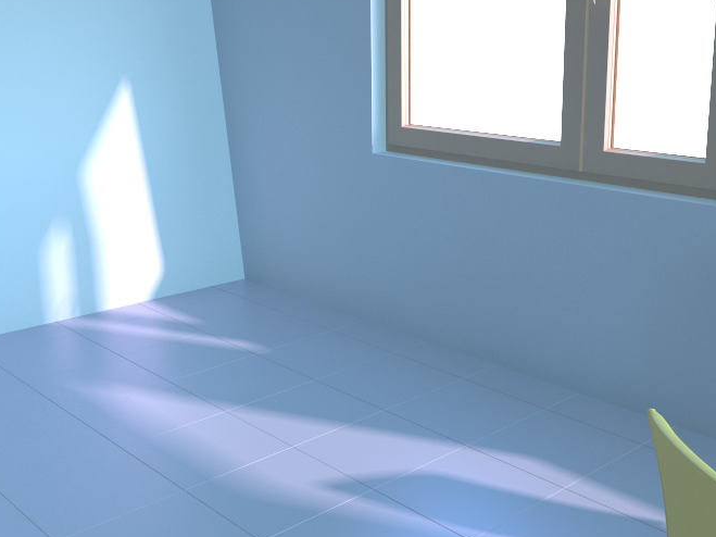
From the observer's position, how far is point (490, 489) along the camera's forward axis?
2.69 metres

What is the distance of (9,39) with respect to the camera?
3815mm

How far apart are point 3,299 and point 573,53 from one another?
2442mm

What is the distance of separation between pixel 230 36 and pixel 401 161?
119 centimetres

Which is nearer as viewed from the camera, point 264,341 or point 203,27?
point 264,341

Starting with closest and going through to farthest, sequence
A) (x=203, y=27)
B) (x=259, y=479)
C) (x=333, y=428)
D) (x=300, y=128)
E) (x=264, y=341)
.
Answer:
1. (x=259, y=479)
2. (x=333, y=428)
3. (x=264, y=341)
4. (x=300, y=128)
5. (x=203, y=27)

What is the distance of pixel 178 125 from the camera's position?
4.37 m

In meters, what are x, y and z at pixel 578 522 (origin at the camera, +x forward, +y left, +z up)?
(2.53, -0.56, -0.65)

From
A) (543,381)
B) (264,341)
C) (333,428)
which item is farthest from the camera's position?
(264,341)

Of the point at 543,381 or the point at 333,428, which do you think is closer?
the point at 333,428

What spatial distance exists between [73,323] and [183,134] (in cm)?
100

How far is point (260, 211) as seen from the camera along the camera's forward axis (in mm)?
4477

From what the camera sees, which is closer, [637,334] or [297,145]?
[637,334]

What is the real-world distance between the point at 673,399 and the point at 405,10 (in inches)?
67.1

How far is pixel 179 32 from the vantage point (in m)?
4.34

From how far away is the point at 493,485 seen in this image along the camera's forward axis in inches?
107

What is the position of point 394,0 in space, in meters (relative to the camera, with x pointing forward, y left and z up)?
(3.66, -0.14, 1.02)

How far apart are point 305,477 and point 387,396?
2.03ft

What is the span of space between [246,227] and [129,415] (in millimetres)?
1591

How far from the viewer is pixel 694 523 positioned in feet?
4.66

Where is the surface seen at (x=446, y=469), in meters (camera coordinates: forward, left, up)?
(2.81, -0.25, -0.57)

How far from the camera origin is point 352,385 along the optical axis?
3400 mm

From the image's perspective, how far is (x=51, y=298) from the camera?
4.06m
